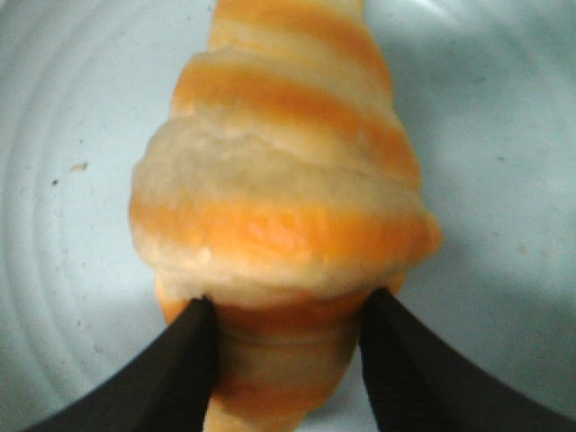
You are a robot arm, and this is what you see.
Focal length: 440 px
Aim at the bread near [278, 207] image vertical direction: up
the bread near [278, 207] distance to camera: 4 inches
